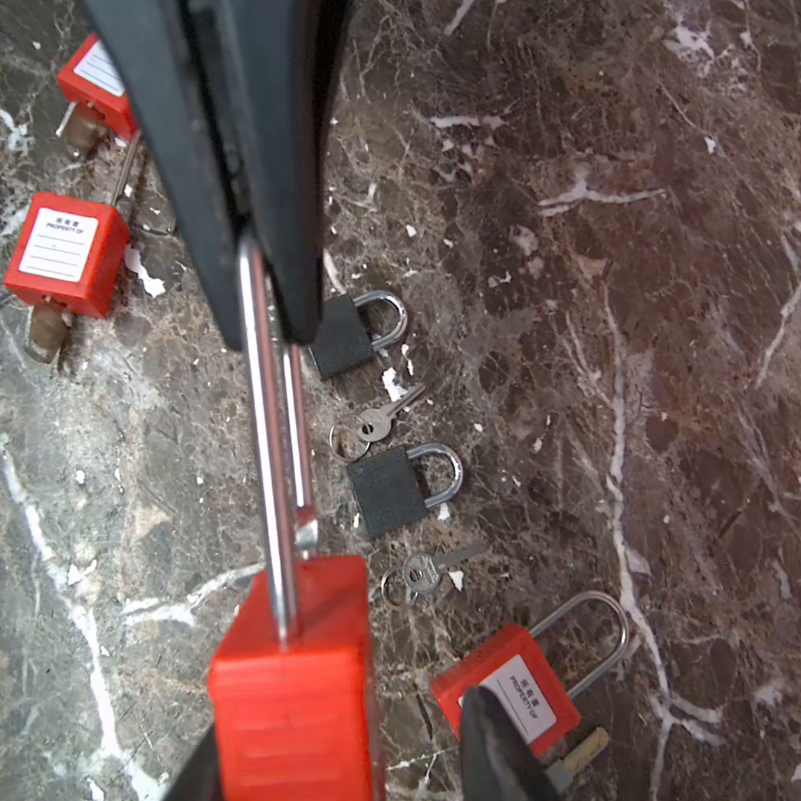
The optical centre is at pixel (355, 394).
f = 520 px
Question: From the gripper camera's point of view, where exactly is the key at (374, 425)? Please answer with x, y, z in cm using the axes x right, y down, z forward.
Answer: (0.9, 0.4, 24.1)

